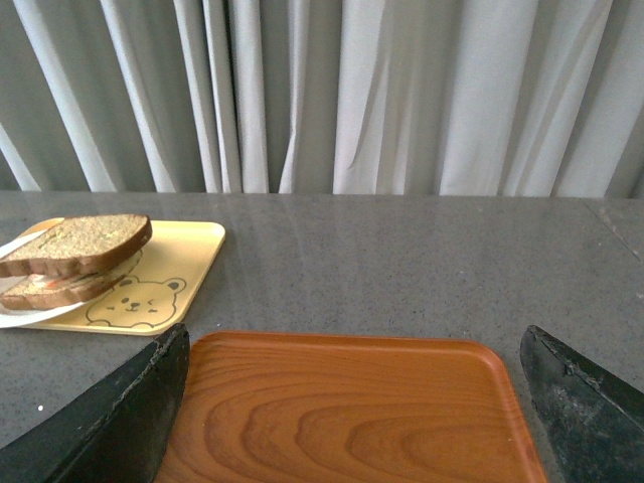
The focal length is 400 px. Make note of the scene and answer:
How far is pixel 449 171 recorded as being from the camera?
663mm

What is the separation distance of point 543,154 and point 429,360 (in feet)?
1.381

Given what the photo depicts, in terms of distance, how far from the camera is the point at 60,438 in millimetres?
62

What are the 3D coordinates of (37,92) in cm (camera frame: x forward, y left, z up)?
(65.9, 47.3, 25.7)

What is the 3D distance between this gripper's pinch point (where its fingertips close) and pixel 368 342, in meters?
0.318

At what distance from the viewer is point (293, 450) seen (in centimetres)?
31.7

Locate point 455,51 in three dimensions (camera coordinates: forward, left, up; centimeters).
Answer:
(57.0, -19.1, 27.9)

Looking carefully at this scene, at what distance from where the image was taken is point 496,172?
2.104 ft

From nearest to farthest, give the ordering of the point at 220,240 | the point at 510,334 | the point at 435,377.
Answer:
the point at 435,377, the point at 510,334, the point at 220,240

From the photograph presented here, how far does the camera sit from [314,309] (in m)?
0.459

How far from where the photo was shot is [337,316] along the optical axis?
1.472 feet

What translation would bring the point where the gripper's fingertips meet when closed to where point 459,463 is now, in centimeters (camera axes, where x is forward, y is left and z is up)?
(20.6, -9.8, -14.5)

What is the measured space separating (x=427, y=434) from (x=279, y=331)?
0.587 ft

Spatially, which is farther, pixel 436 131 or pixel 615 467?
pixel 436 131

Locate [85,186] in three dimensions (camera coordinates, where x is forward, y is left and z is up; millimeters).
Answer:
(755, 451, 114)

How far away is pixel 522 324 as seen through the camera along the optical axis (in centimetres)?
43.4

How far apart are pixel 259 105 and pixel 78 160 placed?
1.201ft

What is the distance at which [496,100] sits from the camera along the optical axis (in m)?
0.572

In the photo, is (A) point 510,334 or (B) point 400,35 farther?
(B) point 400,35

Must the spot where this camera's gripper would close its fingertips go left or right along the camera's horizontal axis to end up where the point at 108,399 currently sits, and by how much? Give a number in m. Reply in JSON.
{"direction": "left", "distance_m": 0.046}

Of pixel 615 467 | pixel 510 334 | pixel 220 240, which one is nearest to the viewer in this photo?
pixel 615 467

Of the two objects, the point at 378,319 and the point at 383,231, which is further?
the point at 383,231

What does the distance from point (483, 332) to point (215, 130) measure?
505 mm

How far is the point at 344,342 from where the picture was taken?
40.9 centimetres

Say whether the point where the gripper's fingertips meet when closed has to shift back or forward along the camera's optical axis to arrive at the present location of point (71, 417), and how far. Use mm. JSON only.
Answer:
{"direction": "back", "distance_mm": 34}

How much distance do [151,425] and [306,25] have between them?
58.3cm

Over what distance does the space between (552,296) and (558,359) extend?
447mm
